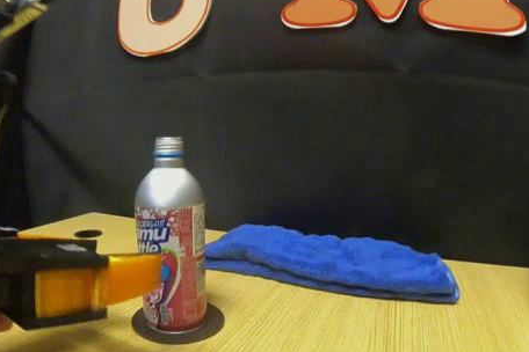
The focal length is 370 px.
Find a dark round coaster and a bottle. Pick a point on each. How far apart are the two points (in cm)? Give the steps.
Dark round coaster: pixel (210, 327), depth ≈ 36.0 cm
Bottle: pixel (168, 196), depth ≈ 30.2 cm
Difference across the image ≈ 14.7 cm
Depth difference = 36.0 - 30.2 = 5.8 cm
Total distance = √(difference across the image² + depth difference²) = √(14.7² + 5.8²) = 15.8 cm
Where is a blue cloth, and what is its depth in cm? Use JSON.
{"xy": [379, 269], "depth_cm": 46.5}
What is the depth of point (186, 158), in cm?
68.7
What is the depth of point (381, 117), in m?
0.514
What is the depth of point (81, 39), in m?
0.745
